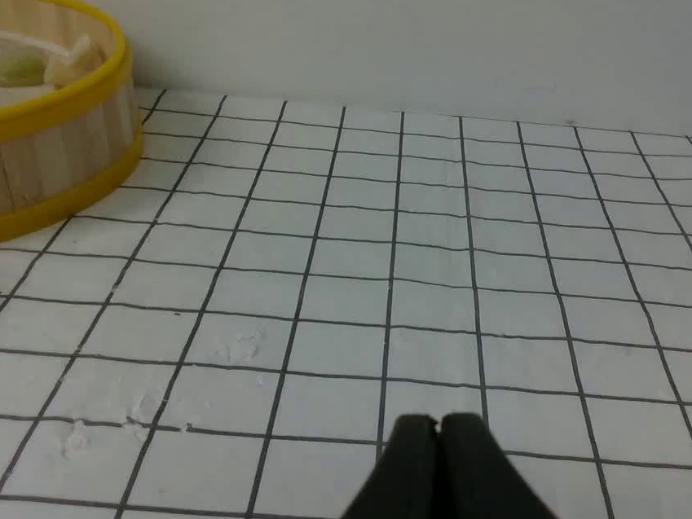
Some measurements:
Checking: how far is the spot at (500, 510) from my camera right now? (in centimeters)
8.3 cm
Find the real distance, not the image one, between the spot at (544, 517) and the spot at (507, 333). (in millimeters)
303 mm
